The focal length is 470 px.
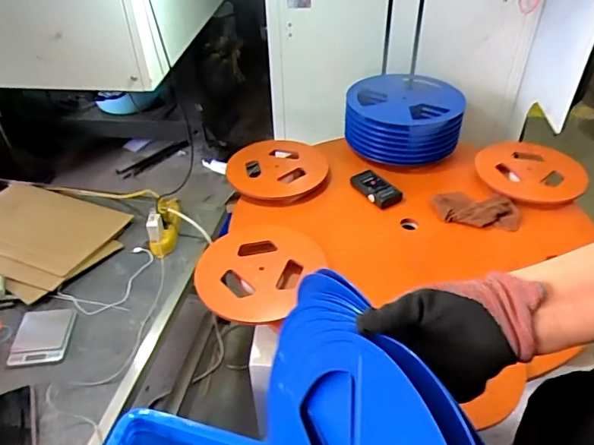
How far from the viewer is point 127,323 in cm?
100.0

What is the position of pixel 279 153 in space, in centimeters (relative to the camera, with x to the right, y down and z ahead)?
(-5.1, -20.0, 136.1)

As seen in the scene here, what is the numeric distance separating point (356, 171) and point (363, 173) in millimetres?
40

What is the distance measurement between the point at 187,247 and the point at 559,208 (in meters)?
0.919

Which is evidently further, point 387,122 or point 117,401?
point 387,122

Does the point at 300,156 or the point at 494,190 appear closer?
the point at 494,190

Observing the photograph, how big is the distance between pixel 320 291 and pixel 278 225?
62.0cm

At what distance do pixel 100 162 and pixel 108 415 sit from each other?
1822 millimetres

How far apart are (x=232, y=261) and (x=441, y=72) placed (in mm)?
901

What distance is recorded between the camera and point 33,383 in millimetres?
885

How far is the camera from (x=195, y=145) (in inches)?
89.09

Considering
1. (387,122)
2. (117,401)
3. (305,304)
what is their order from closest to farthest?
(305,304), (117,401), (387,122)

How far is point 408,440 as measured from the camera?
28.9 cm

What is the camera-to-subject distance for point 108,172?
2.263m

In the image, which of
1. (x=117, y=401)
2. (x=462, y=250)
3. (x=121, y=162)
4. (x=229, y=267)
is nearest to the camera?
(x=117, y=401)

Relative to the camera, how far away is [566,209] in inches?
45.45

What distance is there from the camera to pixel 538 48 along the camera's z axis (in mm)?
1320

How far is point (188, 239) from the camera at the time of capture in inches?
47.94

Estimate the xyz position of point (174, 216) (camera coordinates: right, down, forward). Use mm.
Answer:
(-311, -14, 1203)

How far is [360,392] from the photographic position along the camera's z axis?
345 millimetres

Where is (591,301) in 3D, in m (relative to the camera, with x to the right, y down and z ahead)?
(0.208, 0.056, 0.335)

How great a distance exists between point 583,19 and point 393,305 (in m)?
1.312

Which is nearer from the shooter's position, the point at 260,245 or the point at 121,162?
the point at 260,245
